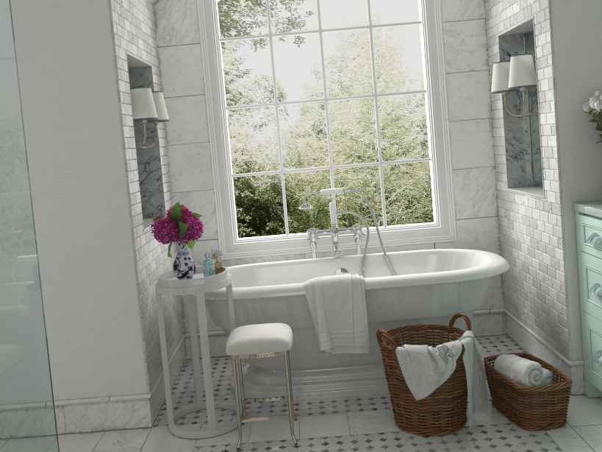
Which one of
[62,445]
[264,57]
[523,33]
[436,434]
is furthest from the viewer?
[264,57]

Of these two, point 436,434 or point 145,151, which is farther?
point 145,151

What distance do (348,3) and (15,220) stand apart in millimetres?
8247

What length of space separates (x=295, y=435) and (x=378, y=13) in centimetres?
757

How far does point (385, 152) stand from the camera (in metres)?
10.0

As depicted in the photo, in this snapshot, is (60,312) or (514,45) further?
(514,45)

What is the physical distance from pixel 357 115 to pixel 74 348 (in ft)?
22.6

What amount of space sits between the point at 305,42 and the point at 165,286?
6.90 m

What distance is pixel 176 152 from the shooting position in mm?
4955

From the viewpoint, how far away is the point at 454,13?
4.83 meters

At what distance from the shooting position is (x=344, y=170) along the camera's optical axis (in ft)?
33.0

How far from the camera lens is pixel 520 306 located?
15.5 feet

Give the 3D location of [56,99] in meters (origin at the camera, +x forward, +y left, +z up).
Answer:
(3.71, 1.42, 0.73)

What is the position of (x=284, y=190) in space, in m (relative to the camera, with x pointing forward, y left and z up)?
(5.03, 0.13, 0.28)

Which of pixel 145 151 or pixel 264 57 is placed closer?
pixel 145 151

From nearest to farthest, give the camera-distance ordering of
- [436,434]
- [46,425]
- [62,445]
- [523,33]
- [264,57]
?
[46,425]
[436,434]
[62,445]
[523,33]
[264,57]

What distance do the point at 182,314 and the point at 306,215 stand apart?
522cm

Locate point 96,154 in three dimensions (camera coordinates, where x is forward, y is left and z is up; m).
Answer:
(3.75, 1.19, 0.41)

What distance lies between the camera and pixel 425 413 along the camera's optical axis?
11.7 ft

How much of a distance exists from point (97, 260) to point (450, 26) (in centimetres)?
305

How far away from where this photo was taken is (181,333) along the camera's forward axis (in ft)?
16.5

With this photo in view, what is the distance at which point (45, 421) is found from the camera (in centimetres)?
260

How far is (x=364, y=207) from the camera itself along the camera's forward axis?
10.1 m
